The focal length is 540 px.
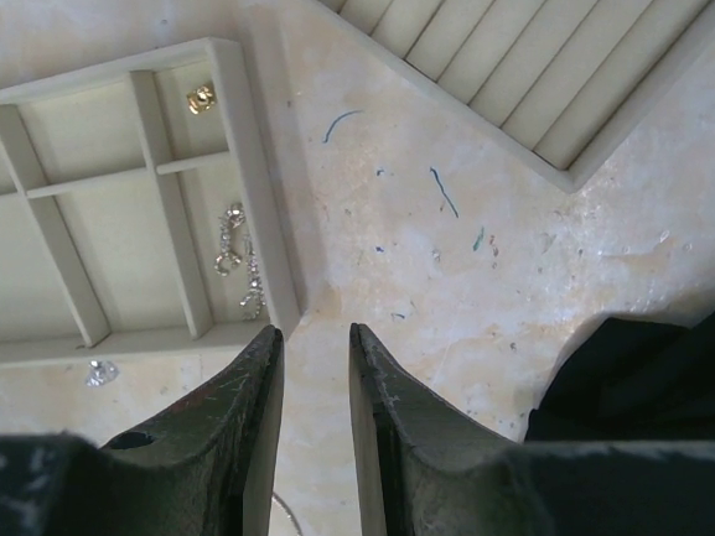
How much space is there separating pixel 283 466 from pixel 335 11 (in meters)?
0.232

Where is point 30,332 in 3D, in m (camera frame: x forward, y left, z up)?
(0.294, 0.186, -0.037)

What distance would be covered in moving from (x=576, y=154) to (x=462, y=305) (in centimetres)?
8.2

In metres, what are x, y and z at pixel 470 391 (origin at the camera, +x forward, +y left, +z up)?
(0.264, -0.054, -0.060)

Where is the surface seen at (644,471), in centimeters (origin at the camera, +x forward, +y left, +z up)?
(3.3, -1.7, -1.2)

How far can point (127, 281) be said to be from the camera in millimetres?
273

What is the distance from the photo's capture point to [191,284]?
256mm

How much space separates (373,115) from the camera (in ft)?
0.747

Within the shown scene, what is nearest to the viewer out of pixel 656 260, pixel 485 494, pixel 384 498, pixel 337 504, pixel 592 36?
pixel 485 494

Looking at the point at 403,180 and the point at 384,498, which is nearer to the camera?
the point at 384,498

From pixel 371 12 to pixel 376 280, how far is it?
0.376ft

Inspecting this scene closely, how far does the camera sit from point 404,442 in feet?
0.237

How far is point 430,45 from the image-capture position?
0.201 metres

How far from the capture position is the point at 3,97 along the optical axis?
0.225 meters

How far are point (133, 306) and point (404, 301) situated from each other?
5.61 inches

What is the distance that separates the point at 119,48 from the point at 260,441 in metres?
0.210

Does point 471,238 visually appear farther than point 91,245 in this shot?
No

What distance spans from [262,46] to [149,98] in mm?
55

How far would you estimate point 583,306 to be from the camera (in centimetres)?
24.0

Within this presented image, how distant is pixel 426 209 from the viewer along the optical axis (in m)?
0.238

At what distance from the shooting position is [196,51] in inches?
8.14

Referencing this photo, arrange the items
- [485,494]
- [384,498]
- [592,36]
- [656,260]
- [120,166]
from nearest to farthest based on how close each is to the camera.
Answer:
[485,494] → [384,498] → [592,36] → [656,260] → [120,166]

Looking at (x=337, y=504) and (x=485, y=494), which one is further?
(x=337, y=504)
